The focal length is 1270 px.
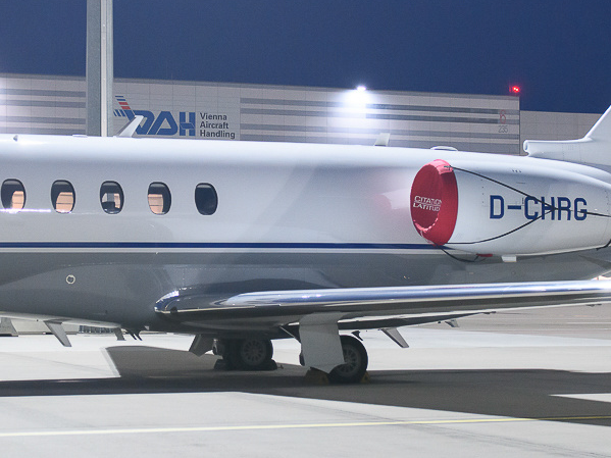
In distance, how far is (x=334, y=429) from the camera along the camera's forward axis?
1089 cm

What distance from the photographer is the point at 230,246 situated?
51.7ft

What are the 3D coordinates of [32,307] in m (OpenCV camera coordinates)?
(-3.18, 0.91, 14.74)

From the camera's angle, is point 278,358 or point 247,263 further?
point 278,358

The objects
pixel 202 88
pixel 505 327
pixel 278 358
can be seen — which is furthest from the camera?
pixel 202 88

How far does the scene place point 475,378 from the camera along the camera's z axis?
54.3ft

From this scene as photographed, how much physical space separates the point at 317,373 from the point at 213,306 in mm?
1835

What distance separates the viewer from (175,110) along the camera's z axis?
2234 inches

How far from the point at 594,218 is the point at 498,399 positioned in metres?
4.77

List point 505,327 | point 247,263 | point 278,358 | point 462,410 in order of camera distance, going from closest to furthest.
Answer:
point 462,410 → point 247,263 → point 278,358 → point 505,327

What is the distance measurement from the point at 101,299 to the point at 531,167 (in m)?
6.36

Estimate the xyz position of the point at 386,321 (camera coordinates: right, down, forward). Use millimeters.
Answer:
(973, 1124, 15450)

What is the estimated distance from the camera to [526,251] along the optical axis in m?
17.3

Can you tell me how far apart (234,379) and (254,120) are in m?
43.2

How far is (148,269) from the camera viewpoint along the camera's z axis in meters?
15.2

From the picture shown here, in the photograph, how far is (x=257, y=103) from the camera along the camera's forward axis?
192ft

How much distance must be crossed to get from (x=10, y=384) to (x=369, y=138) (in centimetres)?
4489

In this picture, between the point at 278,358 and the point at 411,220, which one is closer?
the point at 411,220

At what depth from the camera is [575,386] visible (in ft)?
50.8

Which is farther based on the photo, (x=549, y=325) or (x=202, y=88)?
(x=202, y=88)

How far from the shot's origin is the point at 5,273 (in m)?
14.5

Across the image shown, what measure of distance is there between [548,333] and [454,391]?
48.2 feet

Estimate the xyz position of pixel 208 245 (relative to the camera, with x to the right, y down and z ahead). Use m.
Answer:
(-1.19, 0.20, 15.60)
